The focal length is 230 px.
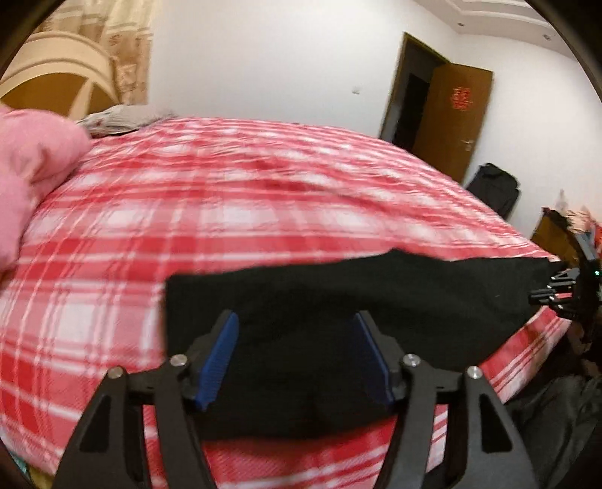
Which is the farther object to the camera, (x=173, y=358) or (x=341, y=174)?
(x=341, y=174)

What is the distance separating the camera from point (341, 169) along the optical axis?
547mm

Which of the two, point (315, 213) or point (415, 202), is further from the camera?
point (415, 202)

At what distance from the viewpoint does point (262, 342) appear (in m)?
0.14

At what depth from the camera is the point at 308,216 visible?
307 mm

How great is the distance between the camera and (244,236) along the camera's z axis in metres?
0.25

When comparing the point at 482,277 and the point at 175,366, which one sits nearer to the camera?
the point at 175,366

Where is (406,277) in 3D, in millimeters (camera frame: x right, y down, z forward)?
(119, 22, 221)

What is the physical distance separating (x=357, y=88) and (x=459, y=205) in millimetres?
2052

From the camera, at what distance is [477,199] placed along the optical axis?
0.80 meters

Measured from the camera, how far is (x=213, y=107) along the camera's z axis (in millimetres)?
1683

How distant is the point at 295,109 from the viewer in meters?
1.91

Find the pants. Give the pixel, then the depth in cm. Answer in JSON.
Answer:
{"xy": [339, 301], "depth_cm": 17.8}

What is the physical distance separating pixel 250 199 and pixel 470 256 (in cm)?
39.8

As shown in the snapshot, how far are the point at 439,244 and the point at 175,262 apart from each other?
390 millimetres

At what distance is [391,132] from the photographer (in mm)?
3689

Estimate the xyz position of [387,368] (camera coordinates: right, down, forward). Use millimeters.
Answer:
(33, 40, 71)

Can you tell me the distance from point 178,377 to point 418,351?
0.18m
